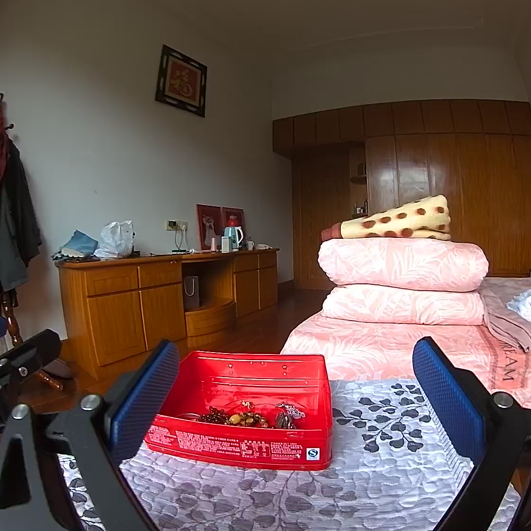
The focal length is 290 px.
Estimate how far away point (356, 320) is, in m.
1.067
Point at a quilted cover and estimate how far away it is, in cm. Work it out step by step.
Position in the image: (391, 262)
Opposite edges: (402, 288), (404, 239)
Size in pixels = √((404 − 402)² + (288 − 239)²) = 49 px
True size ≈ 17.8 cm
Depth = focal length × true size / size in pixels = 290 × 17.8 / 49 = 105.3 cm
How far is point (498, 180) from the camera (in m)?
2.776
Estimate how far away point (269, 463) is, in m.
0.280
